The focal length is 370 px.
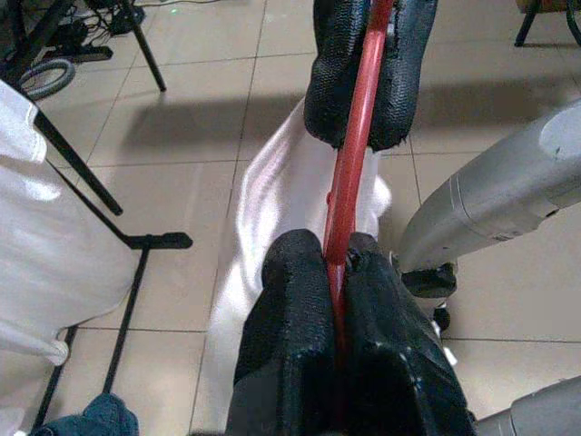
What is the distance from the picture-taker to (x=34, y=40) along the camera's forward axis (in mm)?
799

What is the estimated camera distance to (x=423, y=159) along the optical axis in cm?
111.0

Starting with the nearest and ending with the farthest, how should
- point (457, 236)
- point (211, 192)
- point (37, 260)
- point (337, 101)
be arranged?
point (337, 101) < point (457, 236) < point (37, 260) < point (211, 192)

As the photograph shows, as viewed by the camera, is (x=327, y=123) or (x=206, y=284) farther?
(x=206, y=284)

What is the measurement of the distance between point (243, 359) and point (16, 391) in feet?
3.785

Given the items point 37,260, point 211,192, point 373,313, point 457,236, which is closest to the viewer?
point 373,313

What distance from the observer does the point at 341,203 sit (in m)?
0.079

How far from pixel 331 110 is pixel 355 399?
0.215 feet

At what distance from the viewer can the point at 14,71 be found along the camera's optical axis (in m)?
0.751

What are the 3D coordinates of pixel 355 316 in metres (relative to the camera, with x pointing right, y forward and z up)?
(0.011, 0.066, -0.017)

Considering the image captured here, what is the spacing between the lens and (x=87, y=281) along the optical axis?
0.906 meters

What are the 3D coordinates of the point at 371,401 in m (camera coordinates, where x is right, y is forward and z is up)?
(0.013, 0.061, -0.030)

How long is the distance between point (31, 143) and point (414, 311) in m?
0.672

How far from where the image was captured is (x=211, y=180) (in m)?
1.149

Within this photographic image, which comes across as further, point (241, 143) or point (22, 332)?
point (241, 143)

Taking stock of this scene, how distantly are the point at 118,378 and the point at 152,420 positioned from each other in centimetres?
14.3

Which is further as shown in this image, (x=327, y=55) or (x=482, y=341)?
(x=482, y=341)

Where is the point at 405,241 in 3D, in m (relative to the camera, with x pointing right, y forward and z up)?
(0.171, 0.556, -0.031)

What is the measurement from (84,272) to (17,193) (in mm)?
297

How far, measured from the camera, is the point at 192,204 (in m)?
1.120

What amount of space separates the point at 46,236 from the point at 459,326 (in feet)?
3.009

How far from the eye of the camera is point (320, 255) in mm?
78

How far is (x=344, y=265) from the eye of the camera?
7.8 cm
